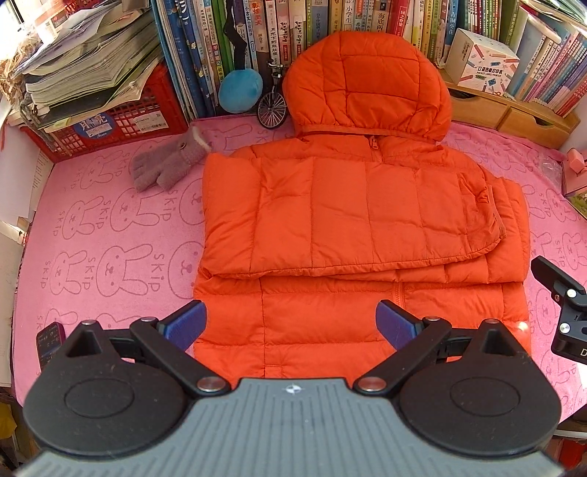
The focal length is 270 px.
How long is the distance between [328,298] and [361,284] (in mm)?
39

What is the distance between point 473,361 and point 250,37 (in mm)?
432

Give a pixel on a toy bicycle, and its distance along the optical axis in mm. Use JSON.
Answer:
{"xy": [272, 98], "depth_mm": 390}

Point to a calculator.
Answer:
(50, 343)

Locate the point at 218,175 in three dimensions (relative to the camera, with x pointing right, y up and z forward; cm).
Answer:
(-8.5, 7.0, 29.6)

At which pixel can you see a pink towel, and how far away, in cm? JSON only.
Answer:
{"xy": [102, 235], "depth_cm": 35.0}

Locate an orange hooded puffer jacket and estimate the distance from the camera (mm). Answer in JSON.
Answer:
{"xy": [349, 228], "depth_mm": 289}

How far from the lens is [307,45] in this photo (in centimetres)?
34.7

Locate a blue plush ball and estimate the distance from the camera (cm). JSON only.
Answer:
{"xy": [240, 90], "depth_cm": 35.2}

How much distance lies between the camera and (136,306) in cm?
30.8

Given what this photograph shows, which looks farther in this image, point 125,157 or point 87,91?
point 125,157

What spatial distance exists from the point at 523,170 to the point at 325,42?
439 mm

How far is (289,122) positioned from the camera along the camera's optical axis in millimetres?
418

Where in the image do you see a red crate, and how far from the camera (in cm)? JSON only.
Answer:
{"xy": [106, 121], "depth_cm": 37.6}

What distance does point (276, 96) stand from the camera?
1.272 feet

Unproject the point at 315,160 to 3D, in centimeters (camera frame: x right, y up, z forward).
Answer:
(2.6, 9.4, 32.3)

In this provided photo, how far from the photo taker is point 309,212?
297 mm

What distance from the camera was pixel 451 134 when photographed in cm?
41.1

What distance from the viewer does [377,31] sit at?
312 millimetres

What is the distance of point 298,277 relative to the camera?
0.29m

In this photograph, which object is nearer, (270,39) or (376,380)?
(376,380)

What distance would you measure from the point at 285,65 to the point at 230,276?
1.103 ft

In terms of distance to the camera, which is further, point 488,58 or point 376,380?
point 488,58
